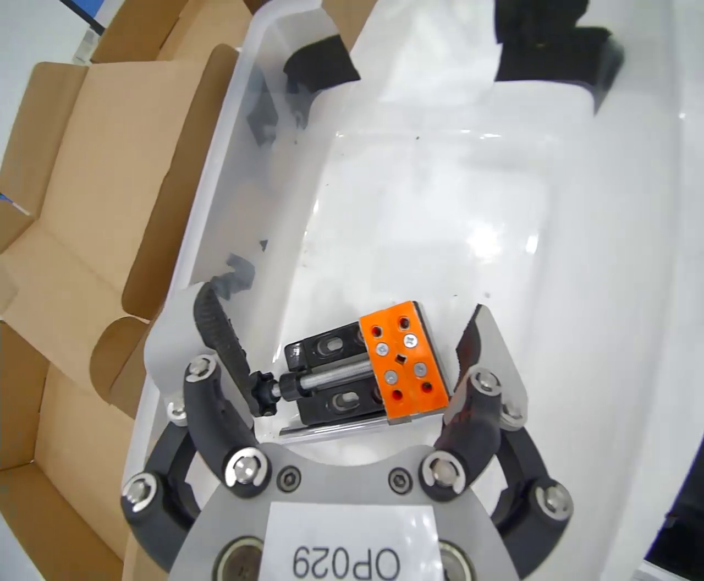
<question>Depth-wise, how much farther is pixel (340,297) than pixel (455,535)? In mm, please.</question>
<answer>156</answer>
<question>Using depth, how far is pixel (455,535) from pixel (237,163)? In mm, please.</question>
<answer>189</answer>
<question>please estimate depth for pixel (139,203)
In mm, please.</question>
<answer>220</answer>
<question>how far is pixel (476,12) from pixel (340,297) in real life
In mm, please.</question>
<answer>269</answer>
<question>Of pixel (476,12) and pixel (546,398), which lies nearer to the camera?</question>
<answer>pixel (546,398)</answer>
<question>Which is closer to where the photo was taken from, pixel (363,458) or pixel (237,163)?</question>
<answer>pixel (237,163)</answer>
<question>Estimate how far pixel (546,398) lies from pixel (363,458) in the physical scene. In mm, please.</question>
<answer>127</answer>
